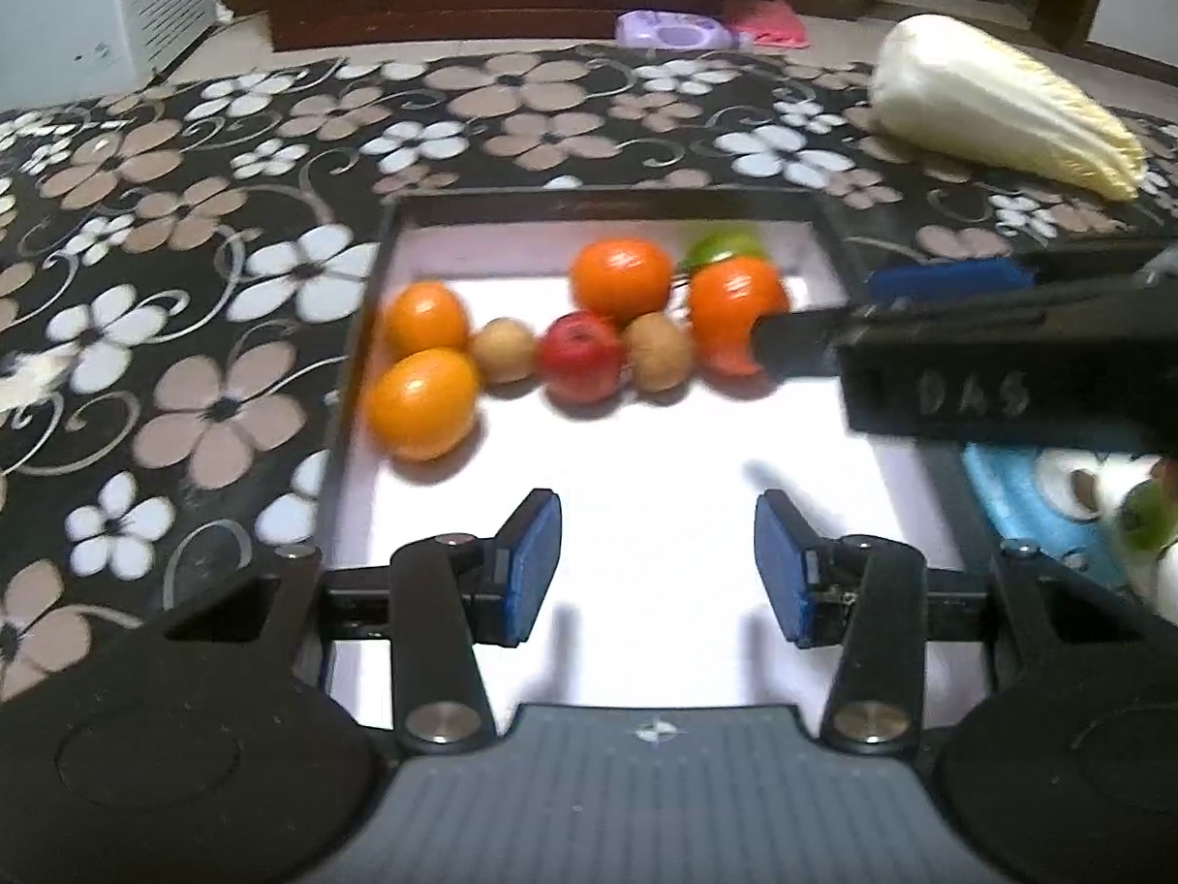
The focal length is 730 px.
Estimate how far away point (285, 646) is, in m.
0.067
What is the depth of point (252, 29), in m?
1.706
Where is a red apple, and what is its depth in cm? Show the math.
Pixel: (580, 356)
Endpoints: (581, 310), (581, 407)
Size in pixels = 407 − 310 = 97 px
Physical size ≈ 3.2 cm
Depth = focal length × physical size ÷ size in pixels = 730 × 3.2 ÷ 97 = 24.1 cm
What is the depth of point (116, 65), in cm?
126.0
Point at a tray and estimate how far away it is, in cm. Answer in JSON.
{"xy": [603, 205], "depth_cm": 28.5}
